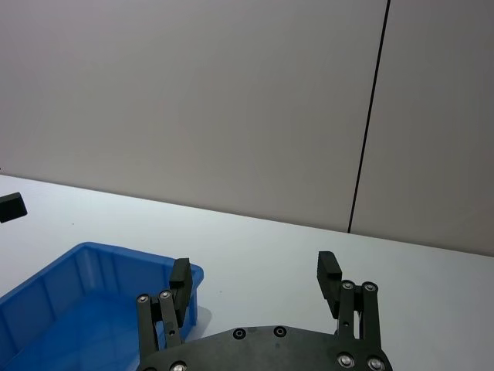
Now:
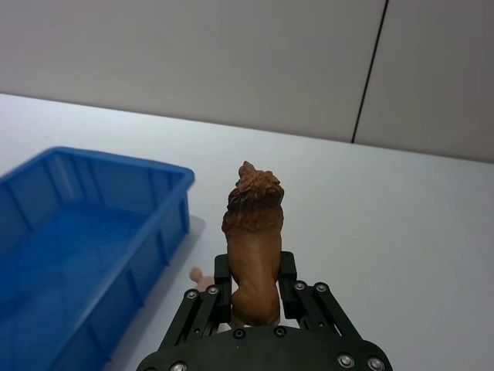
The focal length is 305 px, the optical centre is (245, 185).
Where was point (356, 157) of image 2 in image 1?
[352, 247]
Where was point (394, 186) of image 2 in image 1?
[388, 277]
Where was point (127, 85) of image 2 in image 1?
[147, 177]
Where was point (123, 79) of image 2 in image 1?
[144, 172]
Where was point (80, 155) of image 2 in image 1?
[105, 251]
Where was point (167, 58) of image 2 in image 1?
[184, 157]
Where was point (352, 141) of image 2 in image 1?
[348, 230]
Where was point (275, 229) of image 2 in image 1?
hidden
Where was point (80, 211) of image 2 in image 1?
[99, 300]
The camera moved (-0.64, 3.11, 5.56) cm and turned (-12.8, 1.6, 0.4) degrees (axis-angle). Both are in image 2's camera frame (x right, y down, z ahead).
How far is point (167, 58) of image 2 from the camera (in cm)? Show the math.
In image 1: (184, 157)
Lens distortion: small
With the camera's turn undone = (184, 157) rotated by (12.8, -1.6, -0.4) degrees = (171, 86)
Shift in y = 86 - 58 = 28 px
Pixels from centre = 86 - 185 = -99 px
Depth = (focal length * move down - pixels from centre * move ahead) / shift = (305 * 3.11 - (-99) * 5.56) / 28 = (948.55 - (-550.44)) / 28 = 1498.99 / 28 = 53.5 cm
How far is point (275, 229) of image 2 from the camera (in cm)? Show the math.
In image 1: hidden, so can't triangulate
Depth by eye: about 16.2 cm
